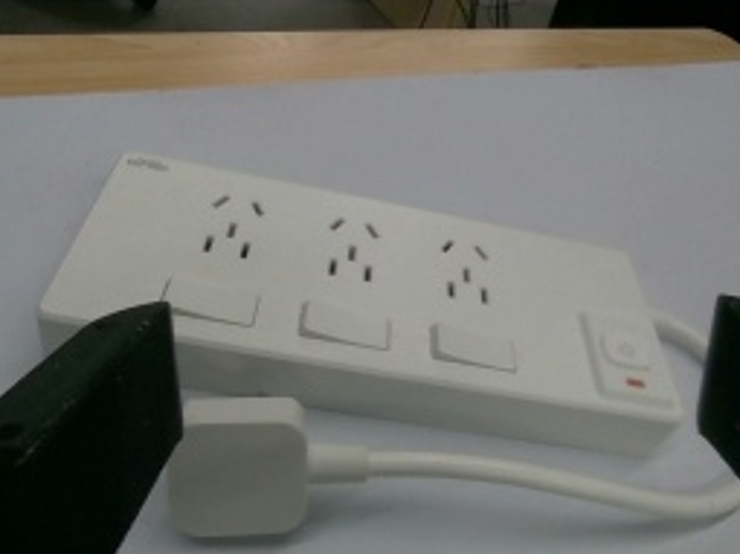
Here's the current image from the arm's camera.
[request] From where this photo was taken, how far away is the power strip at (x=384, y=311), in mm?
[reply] 215
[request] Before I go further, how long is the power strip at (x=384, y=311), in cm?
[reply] 20.9
